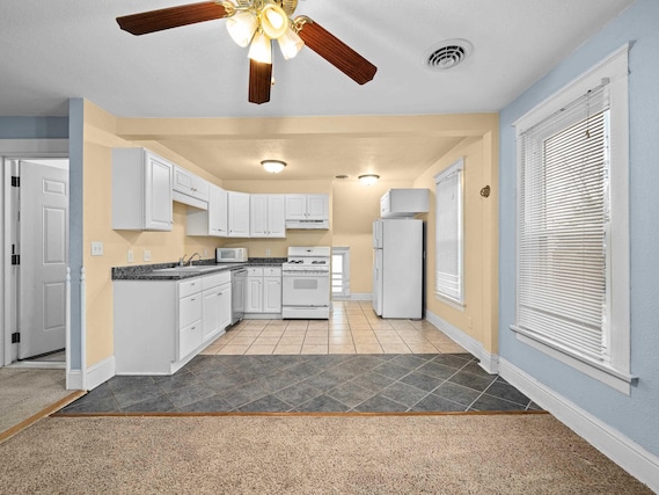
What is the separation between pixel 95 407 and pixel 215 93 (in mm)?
2602

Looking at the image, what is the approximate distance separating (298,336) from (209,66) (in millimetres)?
3146

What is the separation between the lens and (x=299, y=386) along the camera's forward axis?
8.58 feet

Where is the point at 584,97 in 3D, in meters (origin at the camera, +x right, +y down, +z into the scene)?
(1.59, -0.93, 1.91)

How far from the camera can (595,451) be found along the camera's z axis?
5.85 feet

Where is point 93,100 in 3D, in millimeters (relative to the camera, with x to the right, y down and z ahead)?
(-2040, -1268, 2644)

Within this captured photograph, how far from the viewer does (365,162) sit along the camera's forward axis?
15.2ft

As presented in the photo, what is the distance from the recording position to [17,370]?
9.68ft

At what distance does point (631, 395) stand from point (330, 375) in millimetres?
2038

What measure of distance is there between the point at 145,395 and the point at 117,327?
81 centimetres

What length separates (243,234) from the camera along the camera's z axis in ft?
17.3

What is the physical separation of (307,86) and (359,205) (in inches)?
163

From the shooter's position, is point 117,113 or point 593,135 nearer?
point 593,135

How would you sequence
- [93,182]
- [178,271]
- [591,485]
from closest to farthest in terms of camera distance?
[591,485]
[93,182]
[178,271]

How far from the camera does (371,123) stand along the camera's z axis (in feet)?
9.65

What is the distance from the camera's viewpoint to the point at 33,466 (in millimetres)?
1668

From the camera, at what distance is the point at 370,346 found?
12.1 ft

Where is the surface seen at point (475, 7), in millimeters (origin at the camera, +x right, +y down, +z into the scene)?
(768, -1263, 1619)

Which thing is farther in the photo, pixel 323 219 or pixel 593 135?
pixel 323 219

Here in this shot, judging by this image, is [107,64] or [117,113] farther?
[117,113]

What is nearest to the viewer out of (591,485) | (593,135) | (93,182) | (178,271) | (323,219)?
(591,485)

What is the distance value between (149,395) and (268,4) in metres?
2.77

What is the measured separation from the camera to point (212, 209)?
14.9 feet
